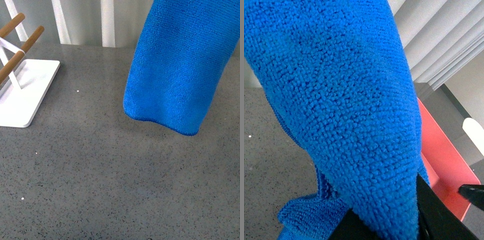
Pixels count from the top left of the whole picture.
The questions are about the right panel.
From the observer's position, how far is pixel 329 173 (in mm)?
68

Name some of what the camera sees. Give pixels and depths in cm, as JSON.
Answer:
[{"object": "red bin", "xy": [445, 155], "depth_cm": 59.6}]

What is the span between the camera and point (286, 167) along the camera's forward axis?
0.40 metres

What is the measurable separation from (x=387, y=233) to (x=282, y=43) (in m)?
0.07

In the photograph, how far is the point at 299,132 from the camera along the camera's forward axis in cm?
7.2

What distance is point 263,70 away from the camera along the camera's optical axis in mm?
74

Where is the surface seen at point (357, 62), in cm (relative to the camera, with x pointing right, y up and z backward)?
(-0.3, 2.2, -7.7)

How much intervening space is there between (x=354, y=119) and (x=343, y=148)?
0.01m

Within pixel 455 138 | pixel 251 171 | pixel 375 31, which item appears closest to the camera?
pixel 375 31

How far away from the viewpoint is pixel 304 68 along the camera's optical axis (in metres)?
0.07

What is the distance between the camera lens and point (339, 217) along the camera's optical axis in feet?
0.30

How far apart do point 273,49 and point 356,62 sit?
3.0cm

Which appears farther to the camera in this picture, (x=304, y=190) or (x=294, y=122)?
(x=304, y=190)

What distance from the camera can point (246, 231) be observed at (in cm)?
30.0

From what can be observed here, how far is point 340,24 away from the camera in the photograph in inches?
3.14

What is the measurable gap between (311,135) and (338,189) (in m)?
0.02

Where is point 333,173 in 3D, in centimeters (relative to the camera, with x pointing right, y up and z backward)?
(-1.0, -1.8, -6.7)

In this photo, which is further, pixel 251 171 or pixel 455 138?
pixel 455 138
